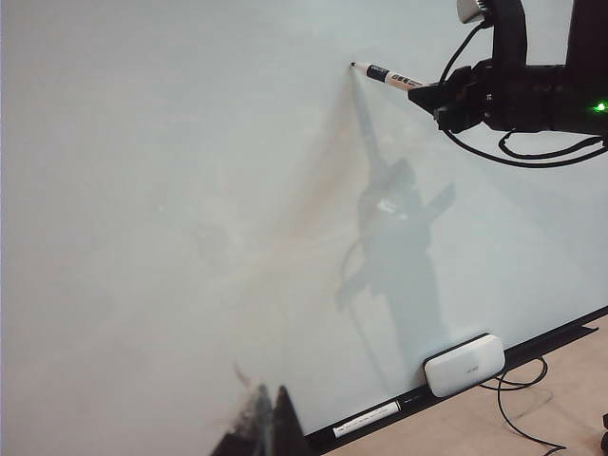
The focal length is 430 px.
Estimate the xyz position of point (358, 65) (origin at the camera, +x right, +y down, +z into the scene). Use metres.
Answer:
(0.058, -0.205, 0.538)

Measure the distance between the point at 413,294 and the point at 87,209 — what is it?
44.7 cm

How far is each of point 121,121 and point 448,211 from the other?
0.443 m

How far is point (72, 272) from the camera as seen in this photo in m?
0.509

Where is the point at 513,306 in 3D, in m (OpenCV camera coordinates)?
(0.320, 0.123, 0.690)

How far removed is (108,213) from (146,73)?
16.5 centimetres

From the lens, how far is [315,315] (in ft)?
1.986

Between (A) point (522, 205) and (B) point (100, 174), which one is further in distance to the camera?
(A) point (522, 205)

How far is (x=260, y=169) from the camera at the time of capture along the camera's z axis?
21.23 inches

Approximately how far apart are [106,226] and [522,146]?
22.34 inches

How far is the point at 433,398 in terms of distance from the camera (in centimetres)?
66.6

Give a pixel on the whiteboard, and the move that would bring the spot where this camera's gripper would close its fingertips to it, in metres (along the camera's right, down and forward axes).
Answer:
[171,208], offset (-0.161, -0.063, 0.427)

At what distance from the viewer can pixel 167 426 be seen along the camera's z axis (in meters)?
0.585

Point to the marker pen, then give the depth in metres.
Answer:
[388, 74], 0.518 metres

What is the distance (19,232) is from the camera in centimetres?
48.5

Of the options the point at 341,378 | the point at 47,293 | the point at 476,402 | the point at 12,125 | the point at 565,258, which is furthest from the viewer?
the point at 476,402

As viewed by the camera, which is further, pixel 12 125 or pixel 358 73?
pixel 358 73

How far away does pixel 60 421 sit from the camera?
545mm

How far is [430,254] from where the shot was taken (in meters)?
0.629
